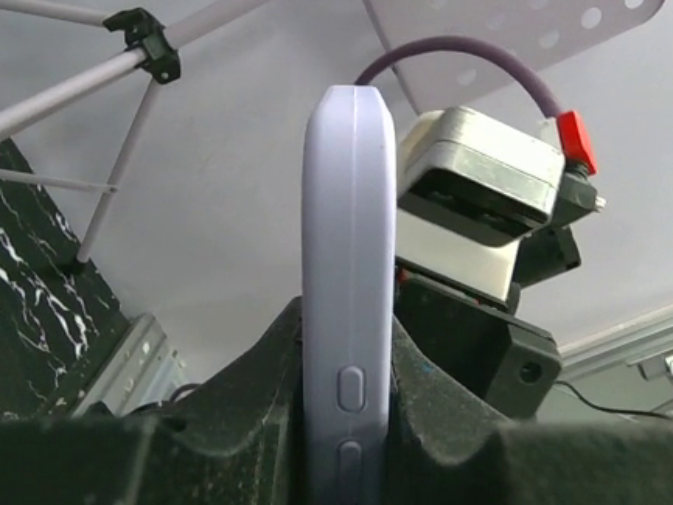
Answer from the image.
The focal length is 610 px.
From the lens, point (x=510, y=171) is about 17.9 centimetres away.
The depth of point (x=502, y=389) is 20.1 centimetres.
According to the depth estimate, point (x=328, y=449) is 8.0 centimetres from the camera.
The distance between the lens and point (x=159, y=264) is 80.9 centimetres.
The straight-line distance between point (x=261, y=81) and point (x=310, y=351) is 65.8 centimetres.
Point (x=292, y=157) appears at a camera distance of 73.8 centimetres.
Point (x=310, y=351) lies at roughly 7.9 centimetres from the camera.
